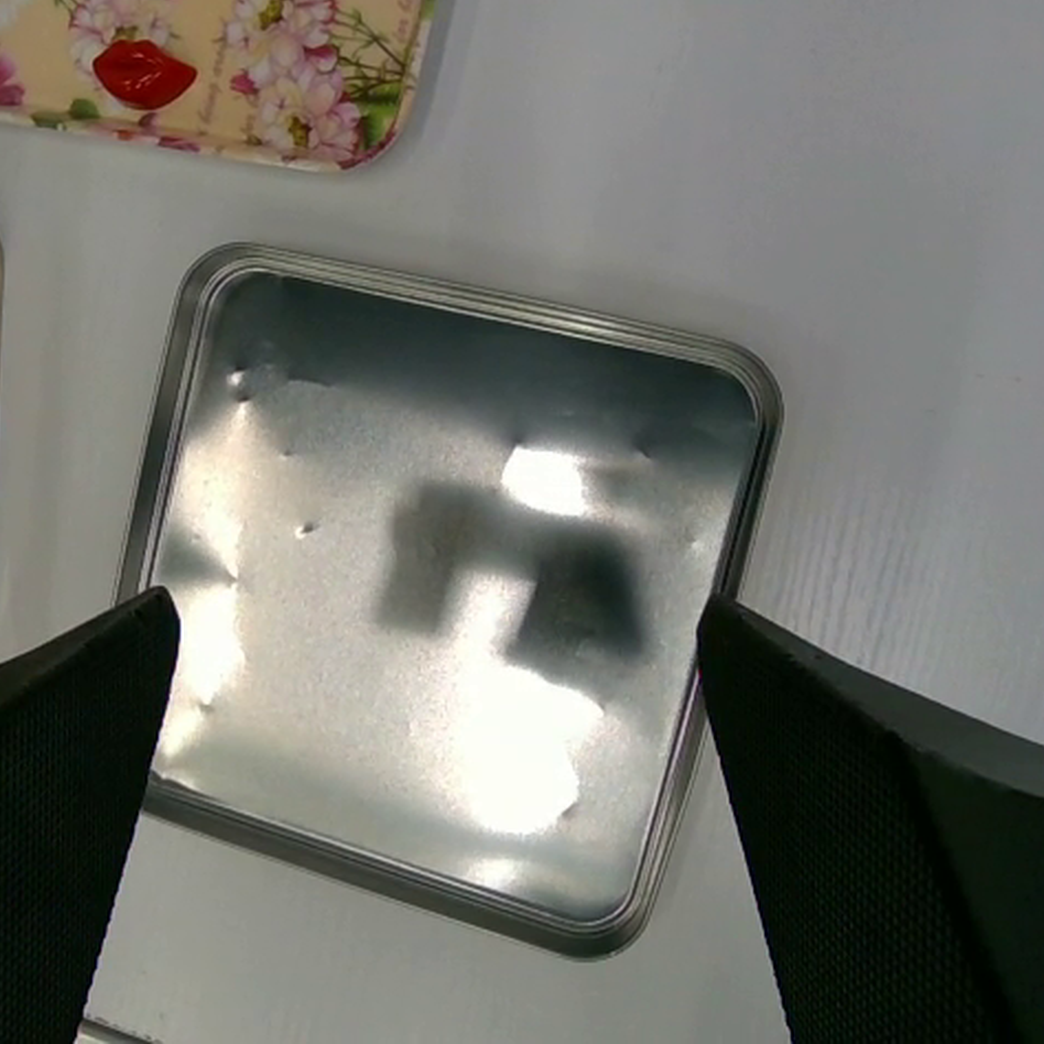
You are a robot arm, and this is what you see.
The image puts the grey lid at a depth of 267mm.
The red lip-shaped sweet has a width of 26mm.
